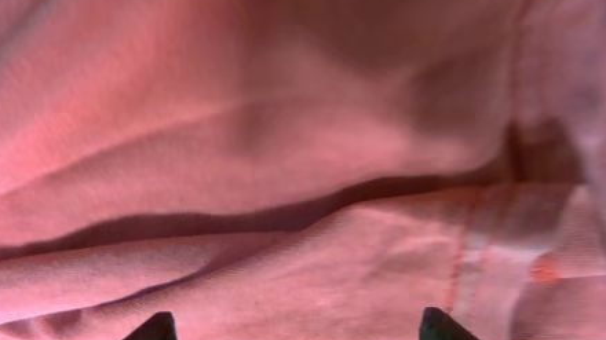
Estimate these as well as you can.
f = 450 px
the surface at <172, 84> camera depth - 12.1 centimeters
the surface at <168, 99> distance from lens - 12.3 centimeters
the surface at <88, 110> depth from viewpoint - 12.7 centimeters
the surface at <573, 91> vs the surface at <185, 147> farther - the surface at <185, 147>
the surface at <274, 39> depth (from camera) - 11.2 centimeters
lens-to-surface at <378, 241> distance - 13.2 centimeters
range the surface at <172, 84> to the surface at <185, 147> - 1.9 centimeters
